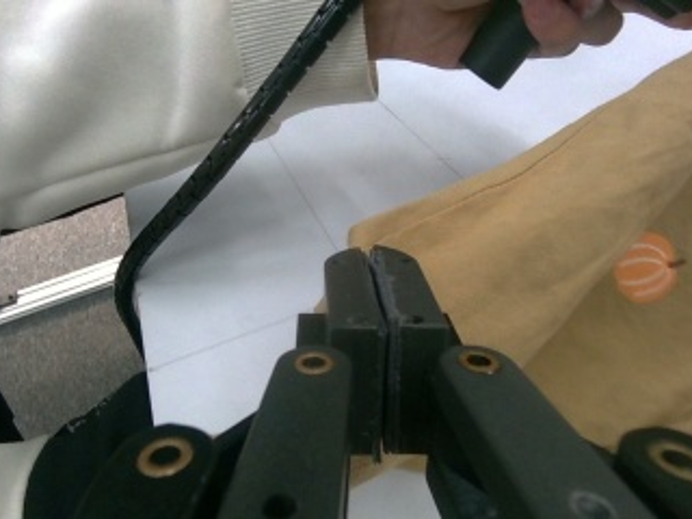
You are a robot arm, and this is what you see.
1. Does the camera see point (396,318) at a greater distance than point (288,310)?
no
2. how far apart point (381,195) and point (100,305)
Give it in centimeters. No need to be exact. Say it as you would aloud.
one hundred two centimetres
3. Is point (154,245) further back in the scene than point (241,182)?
no
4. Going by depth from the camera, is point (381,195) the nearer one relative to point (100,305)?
yes
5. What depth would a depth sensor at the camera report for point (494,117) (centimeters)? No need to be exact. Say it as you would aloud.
thirty-four centimetres
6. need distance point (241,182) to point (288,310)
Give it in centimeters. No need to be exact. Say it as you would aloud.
twelve centimetres
